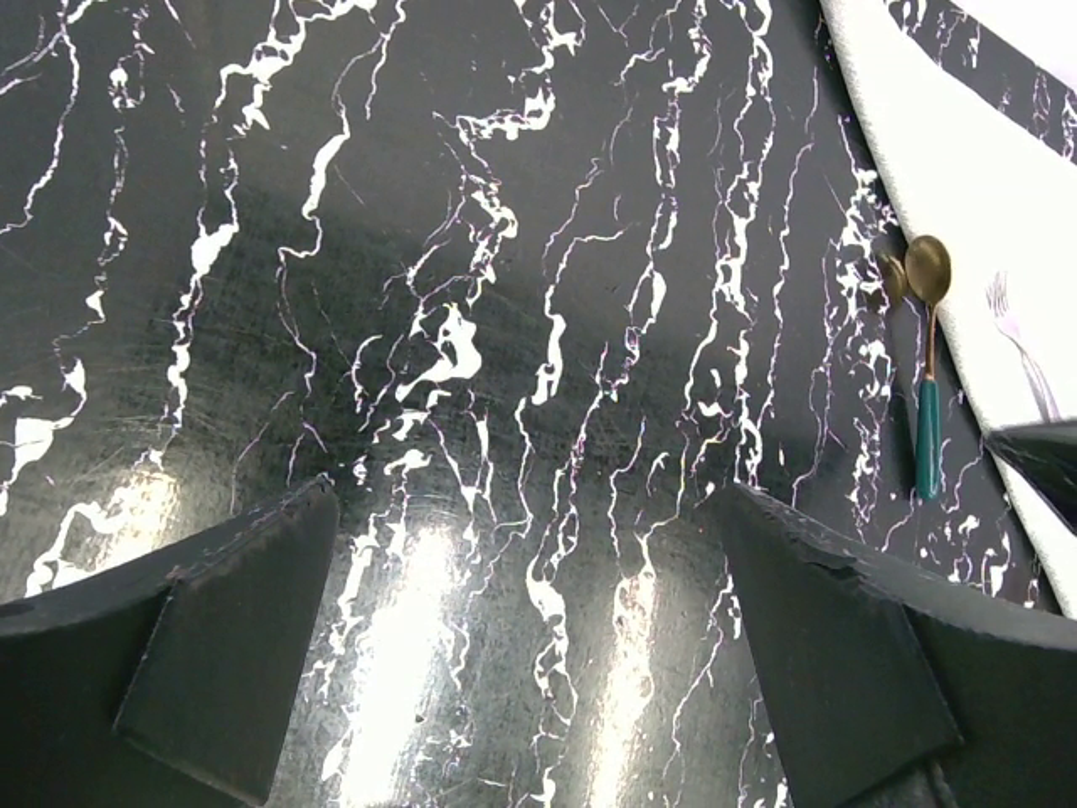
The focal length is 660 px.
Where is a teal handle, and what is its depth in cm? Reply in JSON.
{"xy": [929, 441], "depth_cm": 45.3}
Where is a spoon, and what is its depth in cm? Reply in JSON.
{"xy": [926, 260], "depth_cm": 46.4}
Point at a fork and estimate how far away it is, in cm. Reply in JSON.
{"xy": [1007, 324], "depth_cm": 51.8}
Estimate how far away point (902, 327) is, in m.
0.474
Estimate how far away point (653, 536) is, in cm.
37.9
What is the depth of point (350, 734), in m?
0.306
